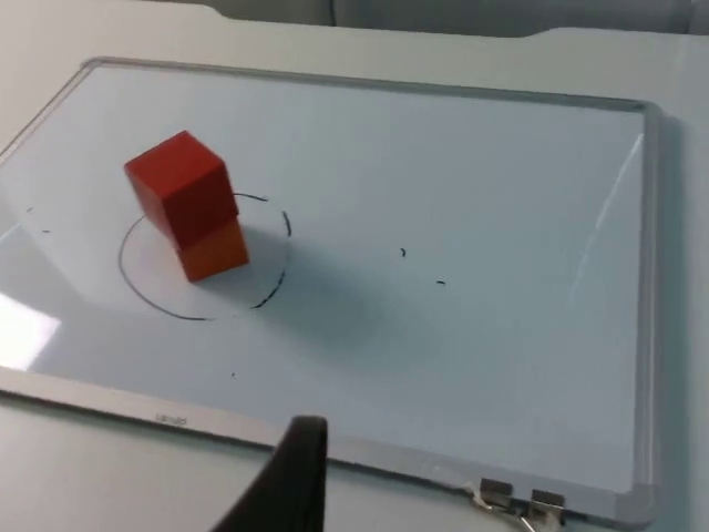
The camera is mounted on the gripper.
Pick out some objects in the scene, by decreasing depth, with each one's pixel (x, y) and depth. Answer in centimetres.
- orange cube: [225, 248]; 49.5 cm
- whiteboard: [460, 283]; 48.9 cm
- orange cube: [183, 187]; 43.0 cm
- metal binder clip: [494, 498]; 38.6 cm

